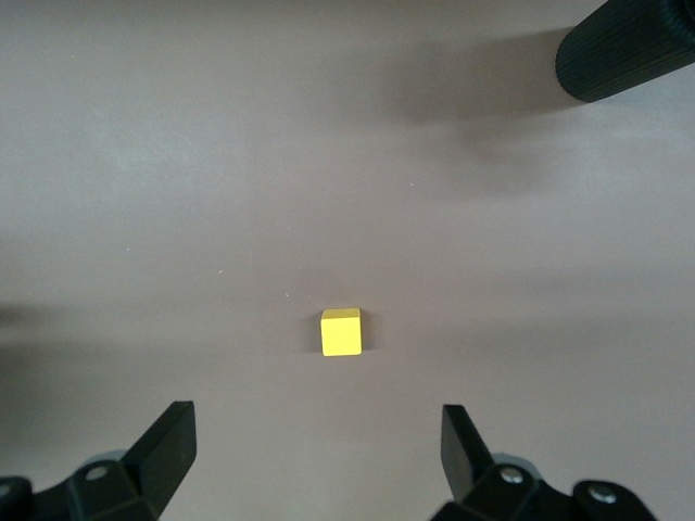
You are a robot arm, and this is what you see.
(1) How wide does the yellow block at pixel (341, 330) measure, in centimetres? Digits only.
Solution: 4.9
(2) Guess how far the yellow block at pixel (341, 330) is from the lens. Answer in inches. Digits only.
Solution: 20.7
